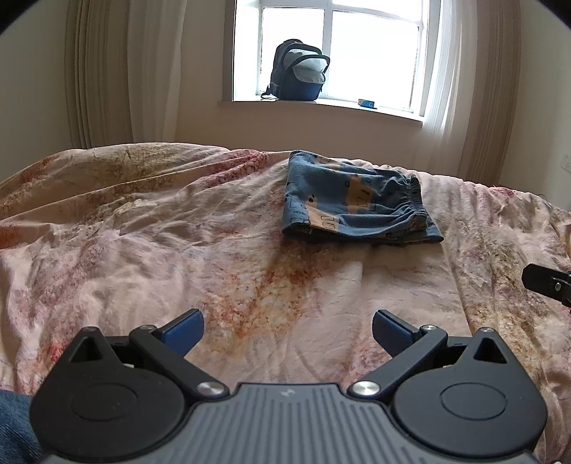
Compared with pixel 250,166, pixel 468,113 is farther from the lens by 0.710 m.
Compared with pixel 456,268, pixel 201,44 is farther from the lens by 1.046 m.
Compared with pixel 212,284, pixel 107,62 is farther from the lens by 0.961 m.
Measured point to point, pixel 456,268 and pixel 250,166 are 0.366 m apart.
